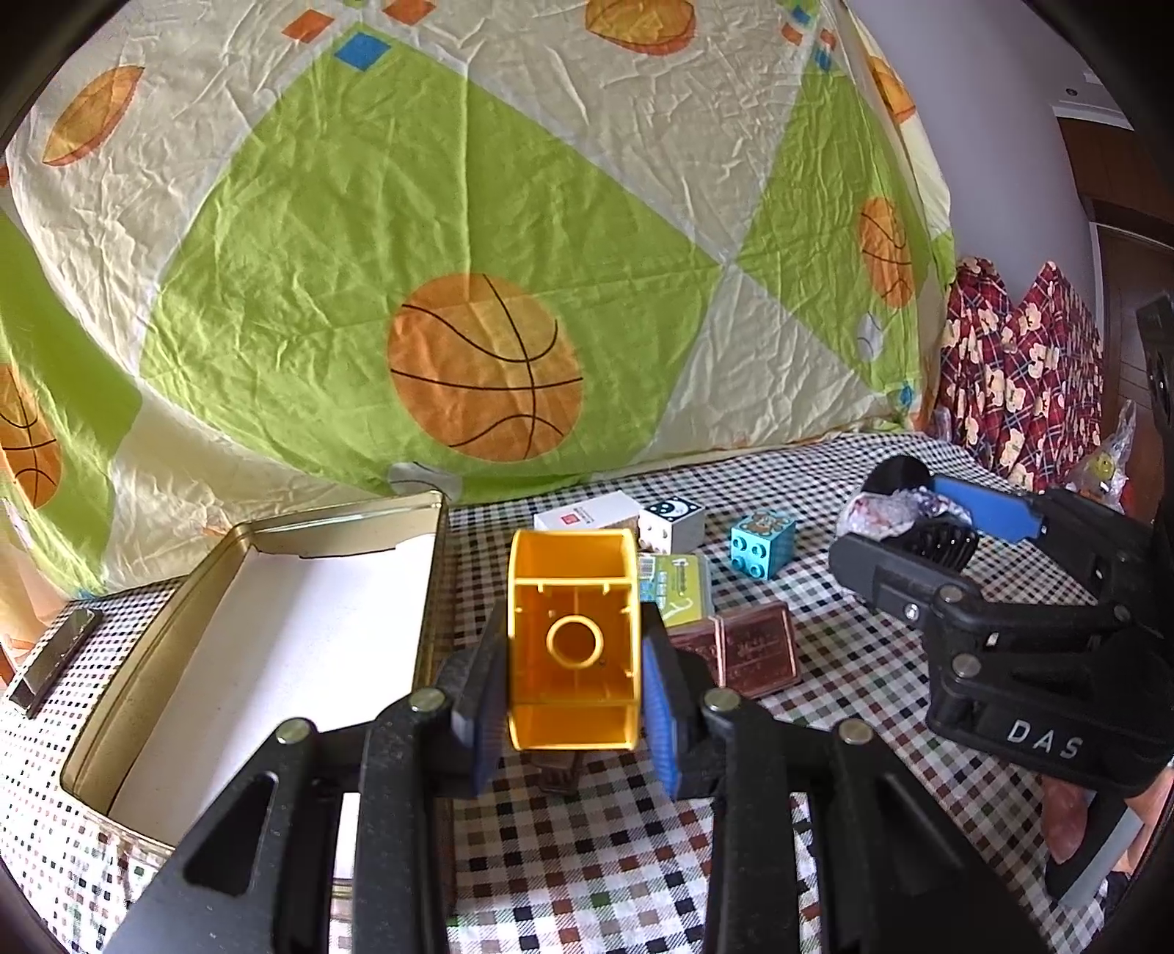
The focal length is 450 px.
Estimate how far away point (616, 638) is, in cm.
10.6
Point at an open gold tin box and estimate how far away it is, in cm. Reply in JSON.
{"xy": [294, 624], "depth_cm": 25.4}
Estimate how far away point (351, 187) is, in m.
0.24
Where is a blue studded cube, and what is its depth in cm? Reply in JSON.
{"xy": [764, 544], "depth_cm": 26.9}
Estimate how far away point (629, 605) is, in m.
0.11
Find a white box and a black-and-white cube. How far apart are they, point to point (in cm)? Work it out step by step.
White box: pixel (588, 512), depth ≈ 33.1 cm
Black-and-white cube: pixel (672, 518), depth ≈ 30.4 cm
Difference across the image ≈ 5.7 cm
Depth difference = 33.1 − 30.4 = 2.7 cm
Distance = √(difference across the image² + depth difference²) = √(5.7² + 2.7²) = 6.3 cm
